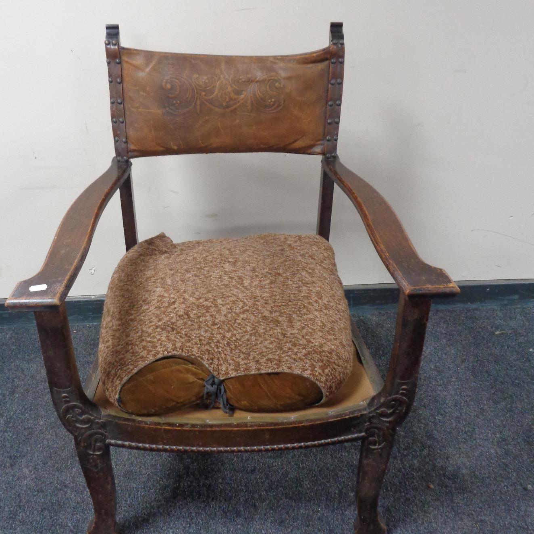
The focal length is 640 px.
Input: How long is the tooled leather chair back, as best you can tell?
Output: around 18.0in
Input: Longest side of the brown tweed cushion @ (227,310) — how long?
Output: It's 16.0in long.
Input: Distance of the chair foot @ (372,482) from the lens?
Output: Depth: 44.2in.
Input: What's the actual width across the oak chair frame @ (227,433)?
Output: 26.2in
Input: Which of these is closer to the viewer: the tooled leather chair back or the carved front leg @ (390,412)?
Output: The carved front leg is nearer.
